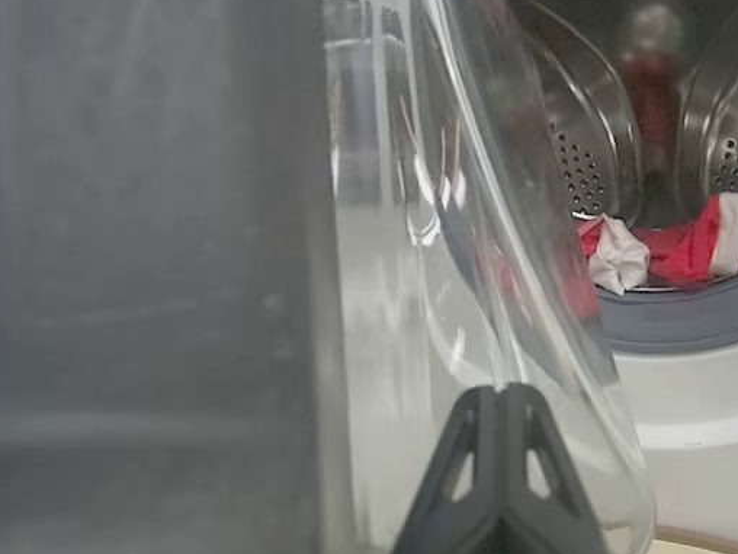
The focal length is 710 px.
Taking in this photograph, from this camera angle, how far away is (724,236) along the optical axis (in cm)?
53.0

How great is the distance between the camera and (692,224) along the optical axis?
0.561 metres

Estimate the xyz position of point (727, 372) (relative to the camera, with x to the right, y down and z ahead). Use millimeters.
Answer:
(277, 74, 507)

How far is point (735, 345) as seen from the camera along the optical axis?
0.497m

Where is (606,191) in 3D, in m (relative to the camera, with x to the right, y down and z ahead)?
(0.290, -0.105, 0.843)

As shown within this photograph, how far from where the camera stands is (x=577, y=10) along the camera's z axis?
30.51 inches

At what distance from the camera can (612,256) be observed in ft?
1.881

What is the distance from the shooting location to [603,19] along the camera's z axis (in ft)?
2.523

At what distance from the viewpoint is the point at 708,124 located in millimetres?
763

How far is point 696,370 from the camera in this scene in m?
0.515

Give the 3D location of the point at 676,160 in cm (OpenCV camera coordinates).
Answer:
(35.7, -13.7, 79.0)

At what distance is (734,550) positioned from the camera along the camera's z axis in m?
0.545
